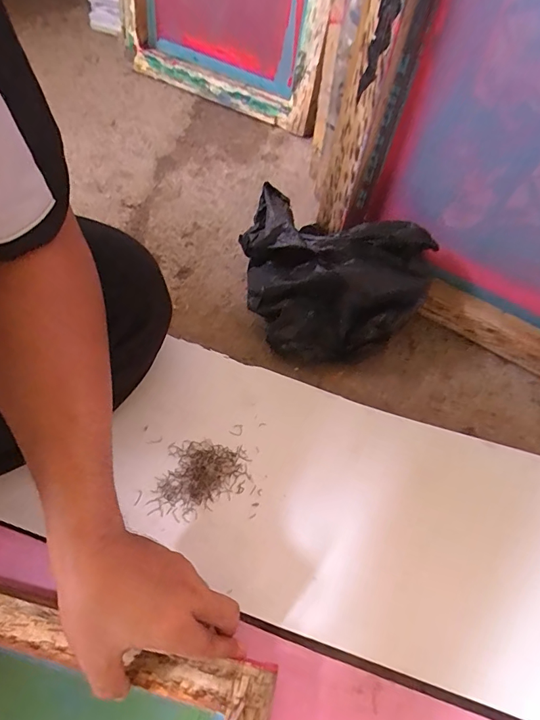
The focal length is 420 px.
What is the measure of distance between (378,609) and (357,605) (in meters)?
0.02

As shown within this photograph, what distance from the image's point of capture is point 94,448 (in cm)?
31.8

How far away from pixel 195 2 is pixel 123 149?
245 millimetres

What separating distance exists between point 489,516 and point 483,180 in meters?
0.34

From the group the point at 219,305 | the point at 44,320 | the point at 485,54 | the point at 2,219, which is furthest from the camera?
the point at 219,305

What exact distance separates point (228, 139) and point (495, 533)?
648 mm

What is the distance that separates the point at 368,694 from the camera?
357mm

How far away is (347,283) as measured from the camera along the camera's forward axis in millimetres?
448

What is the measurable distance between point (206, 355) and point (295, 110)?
423mm

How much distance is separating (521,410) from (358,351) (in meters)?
0.19

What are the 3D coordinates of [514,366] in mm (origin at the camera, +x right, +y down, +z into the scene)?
(285, 7, 495)

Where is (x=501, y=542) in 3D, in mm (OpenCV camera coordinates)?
(227, 179, 415)

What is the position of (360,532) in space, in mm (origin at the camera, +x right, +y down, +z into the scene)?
(90, 171, 420)

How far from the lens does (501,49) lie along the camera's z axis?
1.186 feet

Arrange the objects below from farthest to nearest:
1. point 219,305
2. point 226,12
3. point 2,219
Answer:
point 226,12, point 219,305, point 2,219

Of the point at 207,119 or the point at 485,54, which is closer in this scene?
the point at 485,54

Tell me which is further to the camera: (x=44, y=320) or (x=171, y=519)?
(x=171, y=519)

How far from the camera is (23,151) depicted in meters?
0.24

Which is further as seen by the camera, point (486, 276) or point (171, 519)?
point (486, 276)

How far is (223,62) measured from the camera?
66.1 cm

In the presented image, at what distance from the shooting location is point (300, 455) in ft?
1.49

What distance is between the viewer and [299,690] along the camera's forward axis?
0.36m

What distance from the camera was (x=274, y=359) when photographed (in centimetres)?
50.9
